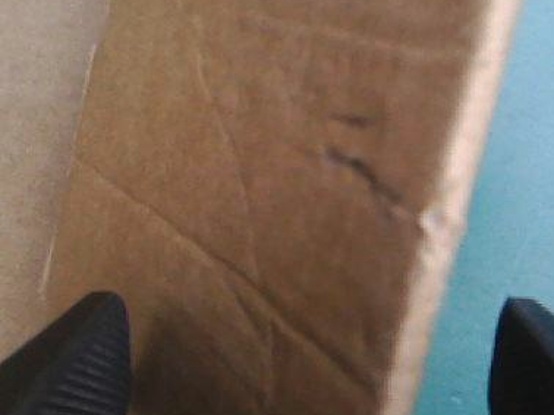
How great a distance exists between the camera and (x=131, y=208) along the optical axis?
0.142 meters

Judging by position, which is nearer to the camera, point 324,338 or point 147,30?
point 324,338

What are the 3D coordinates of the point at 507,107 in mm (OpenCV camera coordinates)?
(56, -24, 172)

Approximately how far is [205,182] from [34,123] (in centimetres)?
7.9

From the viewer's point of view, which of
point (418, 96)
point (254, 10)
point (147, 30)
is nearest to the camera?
point (418, 96)

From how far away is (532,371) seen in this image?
0.104 metres

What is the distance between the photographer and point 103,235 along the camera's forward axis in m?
0.154

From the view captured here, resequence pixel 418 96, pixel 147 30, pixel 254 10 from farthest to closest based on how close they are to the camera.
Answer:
pixel 147 30 > pixel 254 10 > pixel 418 96

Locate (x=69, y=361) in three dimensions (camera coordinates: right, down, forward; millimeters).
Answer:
(-27, 20, 97)

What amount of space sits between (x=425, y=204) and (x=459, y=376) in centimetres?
12.3

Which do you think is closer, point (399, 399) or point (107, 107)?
point (399, 399)

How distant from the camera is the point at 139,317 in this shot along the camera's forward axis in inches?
5.27

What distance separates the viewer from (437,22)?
7.3 cm

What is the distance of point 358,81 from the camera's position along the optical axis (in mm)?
84

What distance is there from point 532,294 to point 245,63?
0.109m

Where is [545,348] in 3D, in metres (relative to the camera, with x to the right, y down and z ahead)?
(0.037, 0.019, 0.100)

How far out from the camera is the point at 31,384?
0.296 feet

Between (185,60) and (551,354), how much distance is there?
0.075 m

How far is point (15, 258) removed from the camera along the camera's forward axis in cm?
18.4

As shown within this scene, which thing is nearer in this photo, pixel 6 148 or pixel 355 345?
pixel 355 345

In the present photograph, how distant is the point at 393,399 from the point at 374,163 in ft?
0.083

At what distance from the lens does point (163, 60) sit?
13.5 cm

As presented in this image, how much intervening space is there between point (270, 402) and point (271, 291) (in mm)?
14
